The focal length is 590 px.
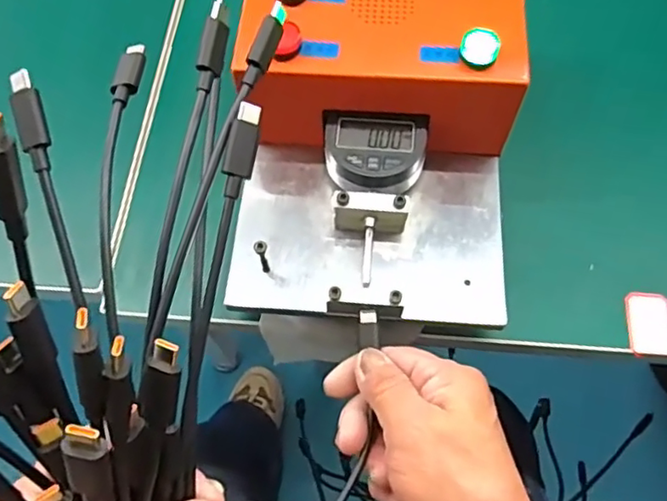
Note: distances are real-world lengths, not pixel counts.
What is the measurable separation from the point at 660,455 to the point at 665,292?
35.97 inches

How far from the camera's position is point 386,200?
12.29 inches

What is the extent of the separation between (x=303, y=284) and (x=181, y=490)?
135 mm

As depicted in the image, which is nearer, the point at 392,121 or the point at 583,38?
the point at 392,121

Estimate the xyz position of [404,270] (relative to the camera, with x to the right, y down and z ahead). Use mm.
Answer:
(39, 11, 324)

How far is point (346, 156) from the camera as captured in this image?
31.8 centimetres

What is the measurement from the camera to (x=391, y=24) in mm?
310

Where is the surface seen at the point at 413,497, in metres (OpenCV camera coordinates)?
(0.032, 0.099, 0.243)

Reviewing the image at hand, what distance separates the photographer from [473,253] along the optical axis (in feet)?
1.07

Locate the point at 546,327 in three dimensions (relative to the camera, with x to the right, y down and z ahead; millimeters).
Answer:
(123, 44, 343)

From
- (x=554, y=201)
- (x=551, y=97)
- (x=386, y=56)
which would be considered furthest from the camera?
(x=551, y=97)

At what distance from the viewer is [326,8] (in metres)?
0.31

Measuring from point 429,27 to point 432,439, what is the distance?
204 mm

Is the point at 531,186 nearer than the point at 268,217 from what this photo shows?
No

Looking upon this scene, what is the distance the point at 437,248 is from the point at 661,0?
0.954 ft

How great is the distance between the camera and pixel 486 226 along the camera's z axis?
0.33 meters

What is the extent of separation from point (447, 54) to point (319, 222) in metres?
0.11

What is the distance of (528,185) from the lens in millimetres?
383

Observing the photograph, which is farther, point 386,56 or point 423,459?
point 386,56

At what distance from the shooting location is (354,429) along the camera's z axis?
0.916 ft

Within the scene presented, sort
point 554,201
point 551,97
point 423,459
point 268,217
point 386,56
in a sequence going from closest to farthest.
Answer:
point 423,459 < point 386,56 < point 268,217 < point 554,201 < point 551,97

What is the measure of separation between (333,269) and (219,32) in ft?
0.47

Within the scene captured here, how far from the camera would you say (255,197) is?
343 millimetres
